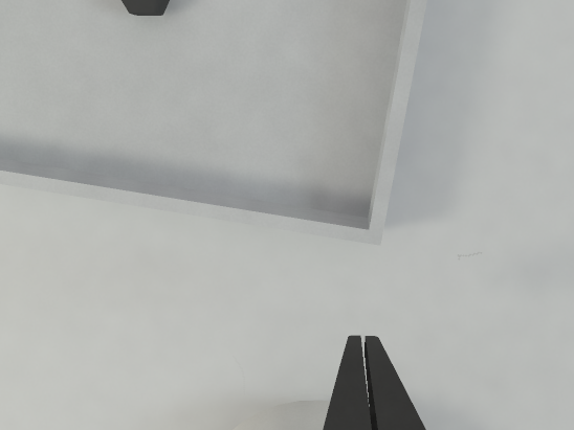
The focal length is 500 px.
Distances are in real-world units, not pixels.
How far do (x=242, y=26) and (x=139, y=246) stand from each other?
8.8 cm

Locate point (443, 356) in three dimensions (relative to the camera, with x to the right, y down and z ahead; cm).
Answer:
(6.1, 5.5, 18.7)

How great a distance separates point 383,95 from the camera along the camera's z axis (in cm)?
16.3

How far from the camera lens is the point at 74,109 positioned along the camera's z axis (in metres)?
0.179

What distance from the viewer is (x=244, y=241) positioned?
0.610ft

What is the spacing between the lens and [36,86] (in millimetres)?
179

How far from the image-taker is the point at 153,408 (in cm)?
21.0

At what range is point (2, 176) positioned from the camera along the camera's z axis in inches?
6.76

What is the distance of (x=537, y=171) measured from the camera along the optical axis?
0.165 metres

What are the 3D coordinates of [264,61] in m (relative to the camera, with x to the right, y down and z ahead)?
(-0.007, -0.051, 0.166)

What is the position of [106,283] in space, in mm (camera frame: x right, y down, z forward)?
(-69, 26, 198)

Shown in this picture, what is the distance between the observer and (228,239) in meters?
0.187

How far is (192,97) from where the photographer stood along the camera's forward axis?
172 mm
